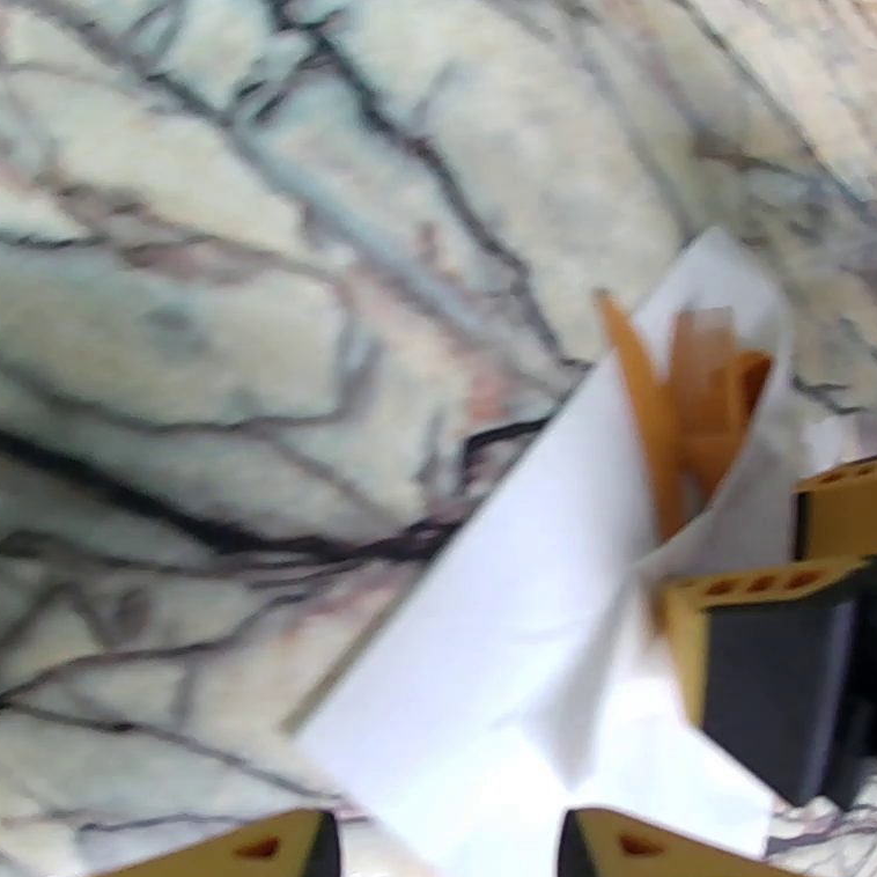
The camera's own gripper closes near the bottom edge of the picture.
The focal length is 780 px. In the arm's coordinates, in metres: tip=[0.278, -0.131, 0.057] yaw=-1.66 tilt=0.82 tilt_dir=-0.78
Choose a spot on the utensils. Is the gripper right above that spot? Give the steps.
Utensils: pixel (692, 408)
Where the gripper would land: (252, 734)
Gap right in the picture ≈ 0.123 m
Gap up in the picture ≈ 0.073 m
Picture right, in the arm's axes = (cos(yaw), sin(yaw)) = (cos(-1.66), sin(-1.66)) = (-0.089, -0.996)
Picture up, in the arm's axes = (-sin(yaw), cos(yaw)) = (0.996, -0.089)
Move = gap right × picture right + gap up × picture up = 0.123 × (-0.089, -0.996) + 0.073 × (0.996, -0.089) = (0.062, -0.129) m
Target = tip + move = (0.278, -0.131) + (0.062, -0.129) = (0.340, -0.260) m
Length of the move = √(0.062² + (-0.129)²) = 0.143 m
Lined up (within 0.02 m)? 0.143 ≥ 0.02, so no
